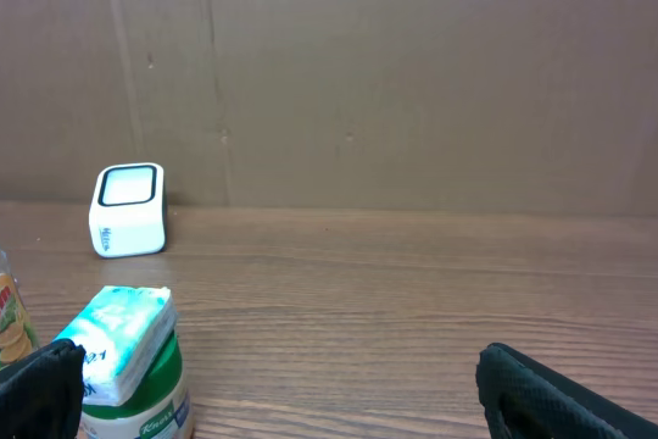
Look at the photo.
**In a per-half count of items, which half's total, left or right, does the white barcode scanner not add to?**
Right

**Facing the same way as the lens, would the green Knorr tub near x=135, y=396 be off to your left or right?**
Left

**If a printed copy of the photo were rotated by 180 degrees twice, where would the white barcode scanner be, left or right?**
Left

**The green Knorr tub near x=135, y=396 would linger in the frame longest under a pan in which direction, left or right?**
Left

